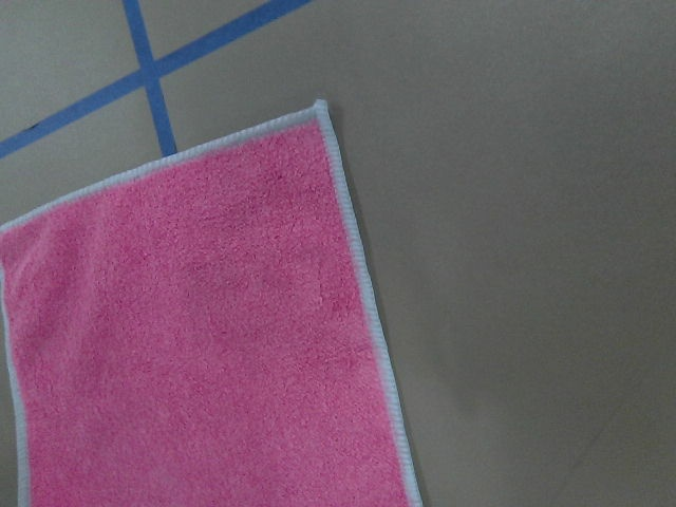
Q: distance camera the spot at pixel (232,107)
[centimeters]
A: 24.7 cm
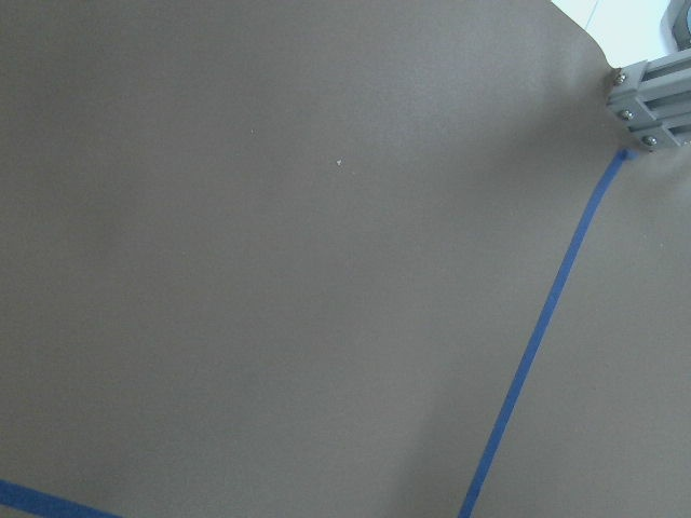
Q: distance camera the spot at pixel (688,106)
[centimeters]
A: 33.6 cm
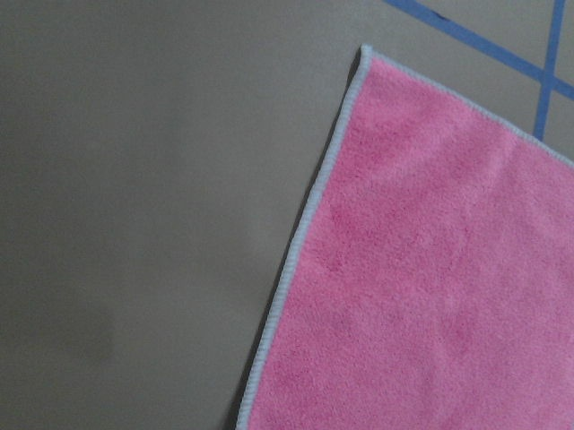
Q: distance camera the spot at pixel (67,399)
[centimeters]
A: 18.9 cm
